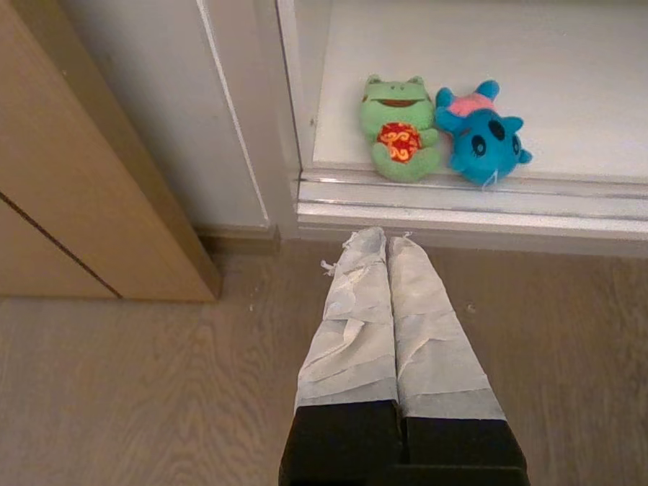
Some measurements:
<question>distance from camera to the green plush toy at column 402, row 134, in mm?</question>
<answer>727 mm</answer>
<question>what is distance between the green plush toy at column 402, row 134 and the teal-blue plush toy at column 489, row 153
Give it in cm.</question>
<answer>13.4 cm</answer>
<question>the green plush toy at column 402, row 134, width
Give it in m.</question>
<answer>0.111 m</answer>
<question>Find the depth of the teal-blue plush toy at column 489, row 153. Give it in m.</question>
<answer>0.696 m</answer>
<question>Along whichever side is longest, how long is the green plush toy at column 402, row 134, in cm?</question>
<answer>16.5 cm</answer>
